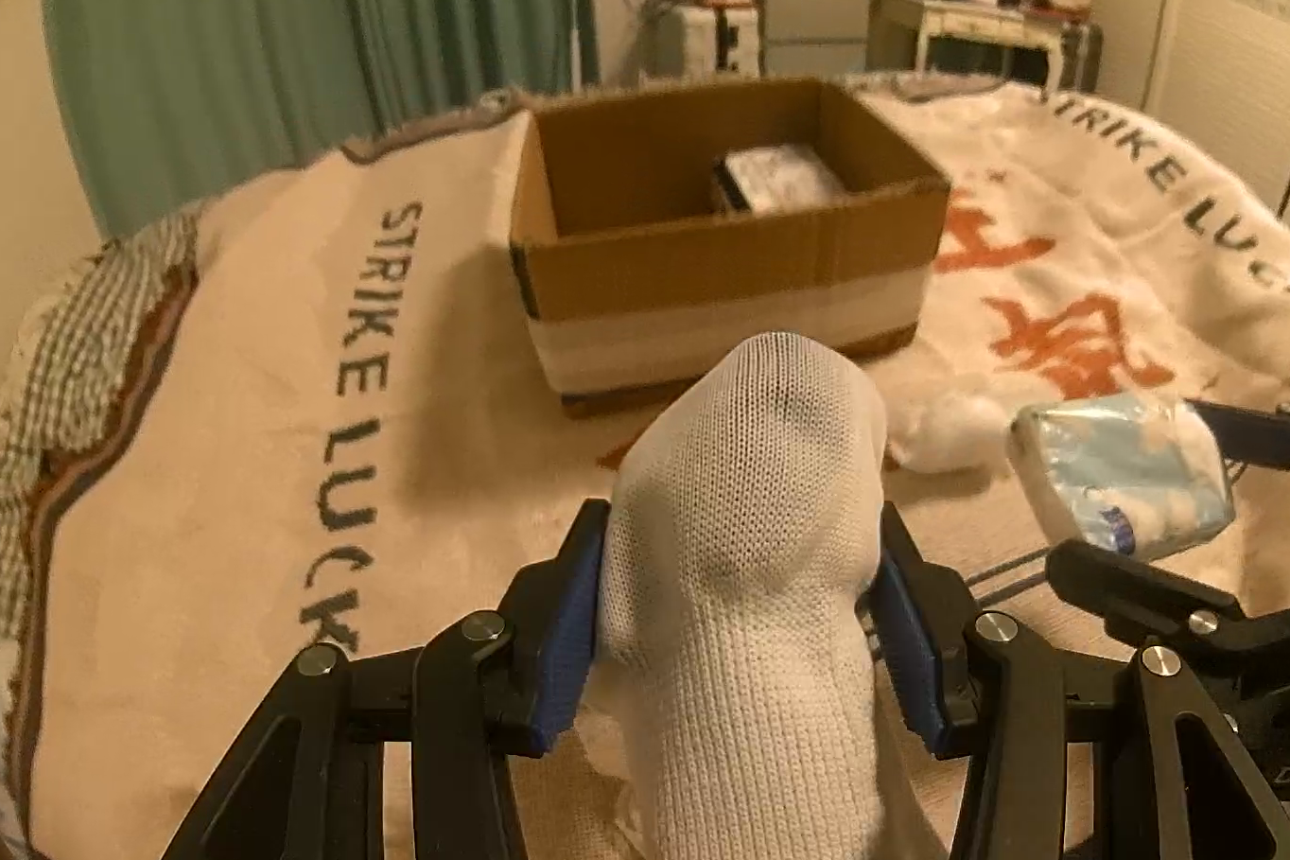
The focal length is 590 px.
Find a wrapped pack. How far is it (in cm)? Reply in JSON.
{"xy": [778, 175], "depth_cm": 37.6}
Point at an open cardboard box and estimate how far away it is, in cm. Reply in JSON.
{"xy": [723, 260], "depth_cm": 25.6}
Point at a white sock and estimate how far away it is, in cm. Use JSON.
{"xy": [750, 583], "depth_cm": 8.2}
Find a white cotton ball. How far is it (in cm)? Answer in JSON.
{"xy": [948, 427], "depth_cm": 23.4}
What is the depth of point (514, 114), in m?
0.583
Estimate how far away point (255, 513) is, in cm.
24.2
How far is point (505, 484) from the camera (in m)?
0.282
